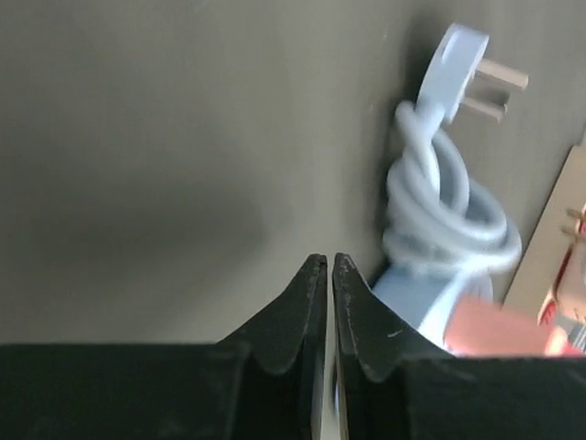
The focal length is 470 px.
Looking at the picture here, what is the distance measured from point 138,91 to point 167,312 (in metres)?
0.062

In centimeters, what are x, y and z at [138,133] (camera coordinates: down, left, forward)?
(-2.1, 3.7, 11.7)

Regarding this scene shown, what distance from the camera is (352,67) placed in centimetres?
16.5

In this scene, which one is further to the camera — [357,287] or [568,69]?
[568,69]

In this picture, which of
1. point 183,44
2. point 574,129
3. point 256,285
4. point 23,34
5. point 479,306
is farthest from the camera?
point 574,129

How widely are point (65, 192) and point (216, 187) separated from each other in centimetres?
4.1

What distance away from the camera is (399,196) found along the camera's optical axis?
180 mm

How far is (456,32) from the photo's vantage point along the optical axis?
0.177 metres

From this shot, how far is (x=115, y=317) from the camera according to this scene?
0.127 meters

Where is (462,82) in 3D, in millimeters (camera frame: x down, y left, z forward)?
(-53, -66, 177)

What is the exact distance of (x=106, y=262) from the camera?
121 millimetres

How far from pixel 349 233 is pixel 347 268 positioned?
65mm

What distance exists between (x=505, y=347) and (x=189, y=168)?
15.3 centimetres

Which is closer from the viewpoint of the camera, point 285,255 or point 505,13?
point 285,255

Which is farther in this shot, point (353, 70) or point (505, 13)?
point (505, 13)

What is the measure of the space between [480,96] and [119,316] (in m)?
0.164

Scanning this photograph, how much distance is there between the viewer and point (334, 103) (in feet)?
0.536

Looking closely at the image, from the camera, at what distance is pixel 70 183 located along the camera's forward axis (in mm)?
109

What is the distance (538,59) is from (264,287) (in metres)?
0.243

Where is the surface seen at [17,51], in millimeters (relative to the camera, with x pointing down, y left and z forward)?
(-33, 54, 95)

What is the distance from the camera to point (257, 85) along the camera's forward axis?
138 mm

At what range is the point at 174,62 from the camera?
0.118 metres

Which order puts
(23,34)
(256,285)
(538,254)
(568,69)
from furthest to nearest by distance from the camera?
(538,254) > (568,69) > (256,285) > (23,34)
